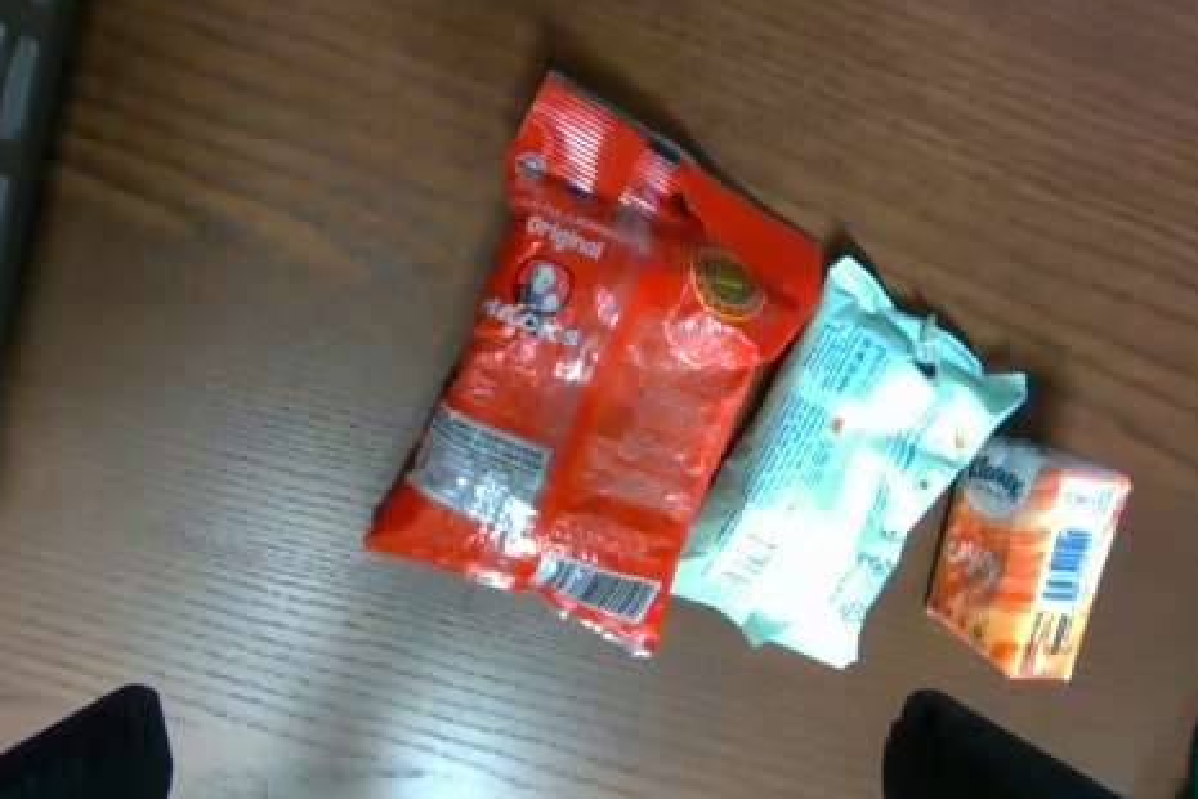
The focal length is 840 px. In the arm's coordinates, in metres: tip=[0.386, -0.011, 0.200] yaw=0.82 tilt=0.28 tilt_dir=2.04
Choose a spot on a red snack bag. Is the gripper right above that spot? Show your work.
Red snack bag: at (655, 282)
Spot straight below the gripper: (461, 439)
Offset right in the image ≈ 0.059 m
Offset up in the image ≈ 0.051 m
Image right, in the arm's axes = (cos(yaw), sin(yaw)) = (cos(0.82), sin(0.82)) = (0.682, 0.731)
Image up, in the arm's axes = (-sin(yaw), cos(yaw)) = (-0.731, 0.682)
Move = offset right · image right + offset up · image up = 0.059 · (0.682, 0.731) + 0.051 · (-0.731, 0.682) = (0.003, 0.078) m
Target = tip + move = (0.386, -0.011) + (0.003, 0.078) = (0.389, 0.067) m
Length of the move = √(0.003² + 0.078²) = 0.078 m
Lined up (within 0.02 m)? 0.078 ≥ 0.02, so no
